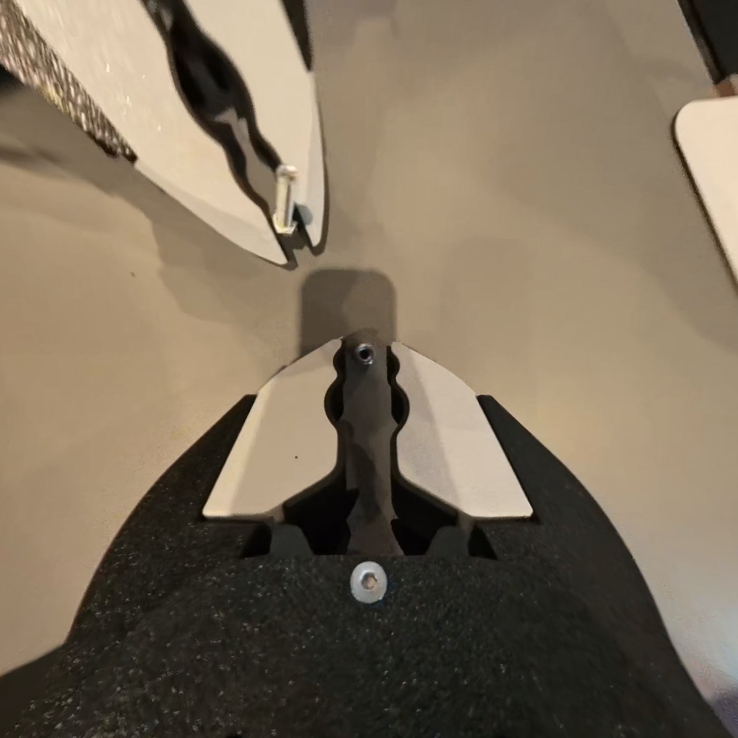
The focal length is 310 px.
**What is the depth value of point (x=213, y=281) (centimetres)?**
14.8 centimetres

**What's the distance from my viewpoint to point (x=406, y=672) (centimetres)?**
4.0 centimetres

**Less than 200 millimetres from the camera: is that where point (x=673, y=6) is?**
No

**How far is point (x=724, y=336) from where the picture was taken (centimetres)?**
20.5 centimetres

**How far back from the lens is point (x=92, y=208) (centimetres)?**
14.2 centimetres

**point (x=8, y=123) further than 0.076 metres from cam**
Yes

